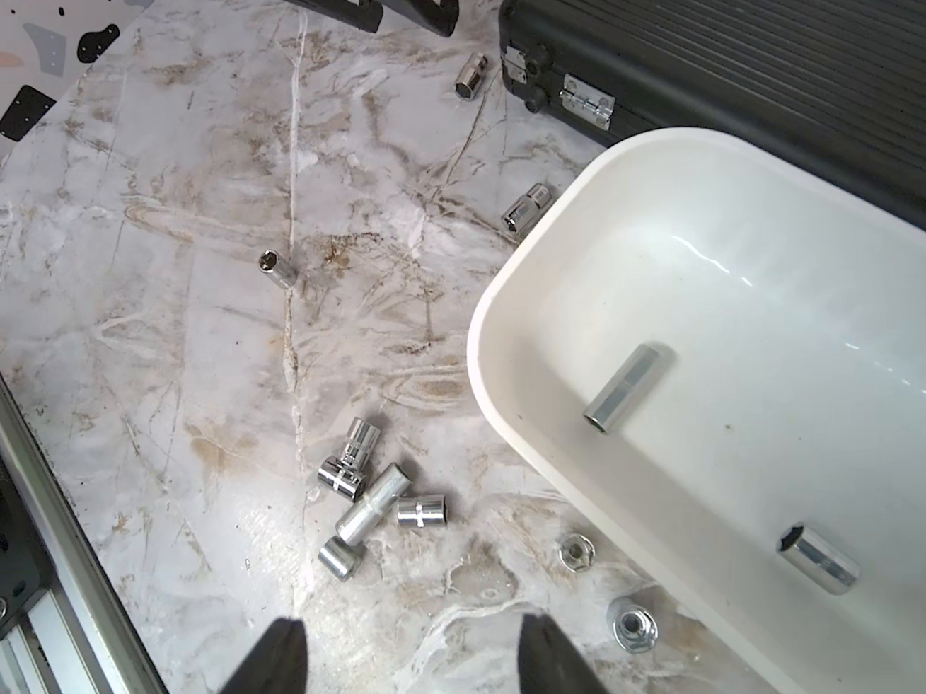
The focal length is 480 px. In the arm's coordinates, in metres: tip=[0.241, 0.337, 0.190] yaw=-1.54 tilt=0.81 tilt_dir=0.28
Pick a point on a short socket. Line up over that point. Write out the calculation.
Short socket: at (421, 512)
Where the gripper would land: (499, 577)
Error right in the image ≈ -0.038 m
Error up in the image ≈ 0.031 m
Image right, in the arm's axes = (cos(yaw), sin(yaw)) = (cos(-1.54), sin(-1.54)) = (0.031, -1.000)
Image up, in the arm's axes = (-sin(yaw), cos(yaw)) = (1.000, 0.031)
Move = error right · image right + error up · image up = -0.038 · (0.031, -1.000) + 0.031 · (1.000, 0.031) = (0.030, 0.039) m
Goal = tip + move = (0.241, 0.337) + (0.030, 0.039) = (0.271, 0.376) m
Length of the move = √(0.030² + 0.039²) = 0.049 m
Lined up before moving (within 0.02 m)? 0.049 ≥ 0.02, so no
